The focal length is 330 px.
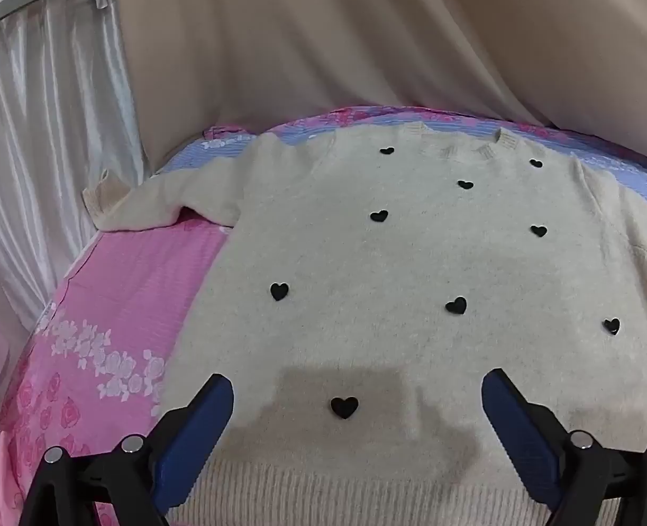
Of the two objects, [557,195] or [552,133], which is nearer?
[557,195]

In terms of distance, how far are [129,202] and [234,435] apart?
1.558ft

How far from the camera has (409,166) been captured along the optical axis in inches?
16.68

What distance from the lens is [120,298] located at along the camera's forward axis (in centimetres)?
36.6

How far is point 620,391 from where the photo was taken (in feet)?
0.585

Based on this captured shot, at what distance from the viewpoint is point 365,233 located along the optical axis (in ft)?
1.160

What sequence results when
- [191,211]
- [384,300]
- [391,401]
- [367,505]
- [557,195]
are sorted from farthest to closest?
[191,211]
[557,195]
[384,300]
[391,401]
[367,505]

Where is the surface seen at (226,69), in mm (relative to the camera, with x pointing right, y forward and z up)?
(-202, 547, 387)

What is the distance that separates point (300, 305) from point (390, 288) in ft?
0.279

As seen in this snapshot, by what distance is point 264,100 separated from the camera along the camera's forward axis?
1.997 ft

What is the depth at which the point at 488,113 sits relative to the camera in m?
0.521

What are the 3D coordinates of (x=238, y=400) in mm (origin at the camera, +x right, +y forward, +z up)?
(-73, 246, -112)

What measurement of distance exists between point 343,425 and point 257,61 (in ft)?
2.008

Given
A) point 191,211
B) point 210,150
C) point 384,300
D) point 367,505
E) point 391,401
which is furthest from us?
point 210,150

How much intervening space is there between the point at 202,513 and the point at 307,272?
0.805ft

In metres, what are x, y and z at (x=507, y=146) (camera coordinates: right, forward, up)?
(0.277, 0.420, 0.185)

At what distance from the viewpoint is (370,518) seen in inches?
6.76

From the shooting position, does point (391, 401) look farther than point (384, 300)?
No

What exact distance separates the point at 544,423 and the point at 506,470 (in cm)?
16.2

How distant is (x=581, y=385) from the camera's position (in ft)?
0.643

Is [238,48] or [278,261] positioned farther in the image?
[238,48]

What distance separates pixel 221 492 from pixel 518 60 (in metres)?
0.686

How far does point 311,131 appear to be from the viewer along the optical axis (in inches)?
23.78
